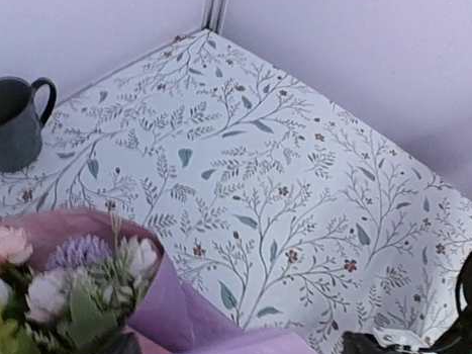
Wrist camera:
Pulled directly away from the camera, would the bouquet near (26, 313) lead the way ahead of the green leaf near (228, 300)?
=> no
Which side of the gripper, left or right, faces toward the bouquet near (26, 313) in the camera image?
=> left
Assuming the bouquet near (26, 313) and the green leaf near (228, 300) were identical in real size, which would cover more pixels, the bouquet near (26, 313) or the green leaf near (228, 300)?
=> the bouquet
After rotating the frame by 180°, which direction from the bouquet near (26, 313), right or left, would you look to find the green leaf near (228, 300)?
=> left
